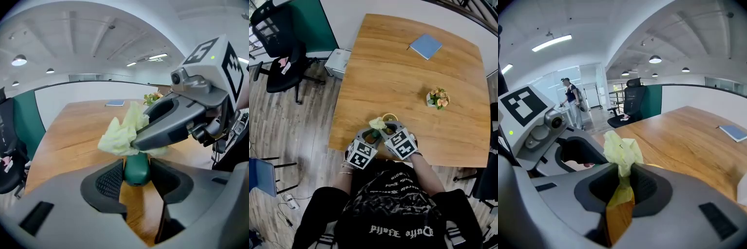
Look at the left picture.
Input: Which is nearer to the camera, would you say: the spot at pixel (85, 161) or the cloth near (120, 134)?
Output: the cloth near (120, 134)
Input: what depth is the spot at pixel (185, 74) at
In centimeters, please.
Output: 8.4 cm
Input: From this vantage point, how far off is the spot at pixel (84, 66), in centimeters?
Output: 394.6 cm
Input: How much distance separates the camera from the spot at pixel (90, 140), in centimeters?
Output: 21.4 cm
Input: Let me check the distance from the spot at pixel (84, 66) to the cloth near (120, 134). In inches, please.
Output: 239.2 in
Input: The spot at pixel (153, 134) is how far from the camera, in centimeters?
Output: 9.5 cm
